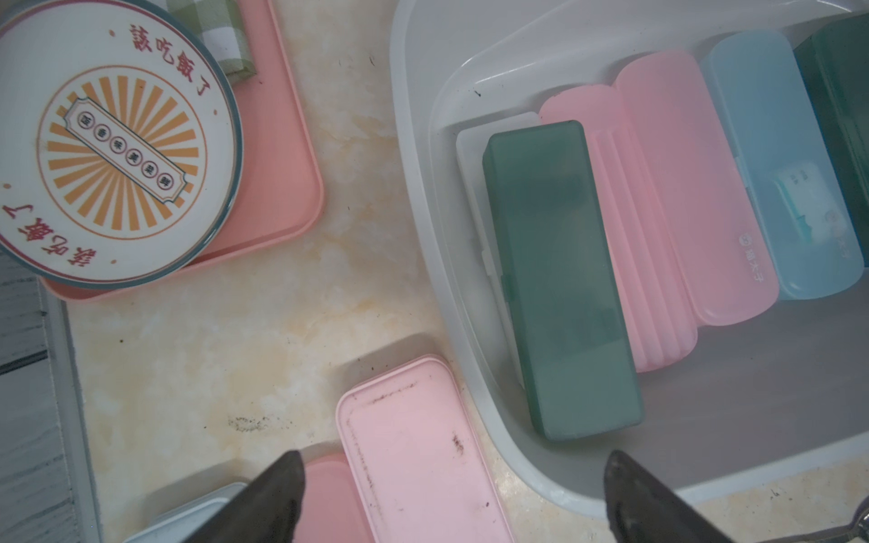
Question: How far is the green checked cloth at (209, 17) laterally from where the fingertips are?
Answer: Left 18.9 cm.

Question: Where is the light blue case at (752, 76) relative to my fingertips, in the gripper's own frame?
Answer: Right 24.7 cm, up 11.9 cm, forward 22.6 cm.

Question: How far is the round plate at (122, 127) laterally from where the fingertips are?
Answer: Left 25.1 cm.

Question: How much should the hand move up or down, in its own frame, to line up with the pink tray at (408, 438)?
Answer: Down 9.8 cm.

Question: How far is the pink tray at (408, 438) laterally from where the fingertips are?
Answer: Left 2.4 cm.

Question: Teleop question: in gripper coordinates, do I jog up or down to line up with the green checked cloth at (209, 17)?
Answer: Up.

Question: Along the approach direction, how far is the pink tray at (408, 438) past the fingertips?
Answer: 8.3 cm.

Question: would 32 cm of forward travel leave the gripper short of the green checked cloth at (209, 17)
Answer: Nope.

